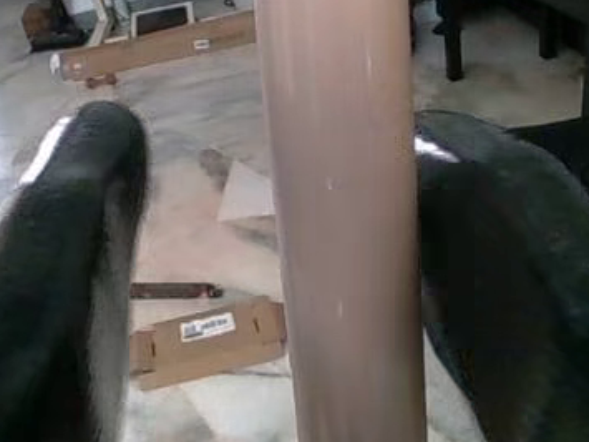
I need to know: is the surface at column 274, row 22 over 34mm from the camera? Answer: yes
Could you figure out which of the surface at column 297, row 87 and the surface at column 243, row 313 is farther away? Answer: surface at column 243, row 313
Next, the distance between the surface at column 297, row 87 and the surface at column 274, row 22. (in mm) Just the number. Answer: 8
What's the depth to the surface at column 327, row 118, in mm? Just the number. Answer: 78
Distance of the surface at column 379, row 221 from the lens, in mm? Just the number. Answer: 82
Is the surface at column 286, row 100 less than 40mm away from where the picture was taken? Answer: no
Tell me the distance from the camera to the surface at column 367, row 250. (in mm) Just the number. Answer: 83
